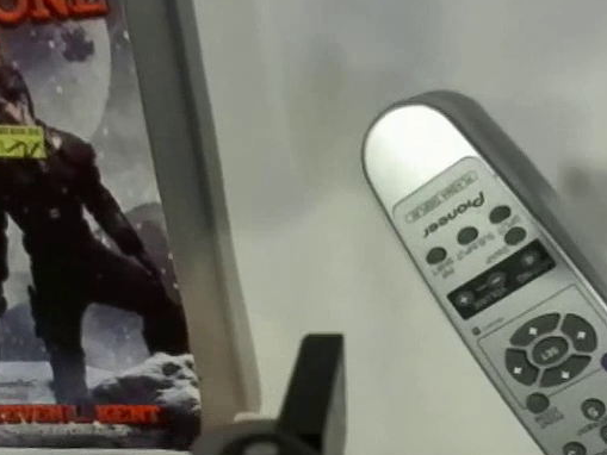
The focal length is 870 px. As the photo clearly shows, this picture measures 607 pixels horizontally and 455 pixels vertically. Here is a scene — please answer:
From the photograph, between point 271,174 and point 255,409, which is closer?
point 271,174

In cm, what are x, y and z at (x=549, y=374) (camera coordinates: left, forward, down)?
(-7.6, 26.2, 4.6)

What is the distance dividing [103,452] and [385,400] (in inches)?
4.01

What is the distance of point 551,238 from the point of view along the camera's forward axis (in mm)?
253

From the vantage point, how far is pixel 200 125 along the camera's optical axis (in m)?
0.30

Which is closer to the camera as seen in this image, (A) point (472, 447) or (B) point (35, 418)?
(A) point (472, 447)

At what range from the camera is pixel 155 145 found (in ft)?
0.91

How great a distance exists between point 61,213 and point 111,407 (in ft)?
0.22

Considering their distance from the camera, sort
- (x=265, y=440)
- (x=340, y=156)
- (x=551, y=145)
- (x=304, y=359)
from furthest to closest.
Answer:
(x=340, y=156)
(x=551, y=145)
(x=304, y=359)
(x=265, y=440)

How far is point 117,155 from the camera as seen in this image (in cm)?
28.0

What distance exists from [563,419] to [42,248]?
0.582ft

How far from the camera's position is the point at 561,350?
26.0cm

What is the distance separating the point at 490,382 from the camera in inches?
11.43

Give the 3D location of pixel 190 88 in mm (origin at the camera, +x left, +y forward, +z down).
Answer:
(36, 297, -45)

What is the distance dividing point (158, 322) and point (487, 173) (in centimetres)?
11.7

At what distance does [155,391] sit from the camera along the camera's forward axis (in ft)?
0.98

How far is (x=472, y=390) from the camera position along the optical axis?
11.52 inches
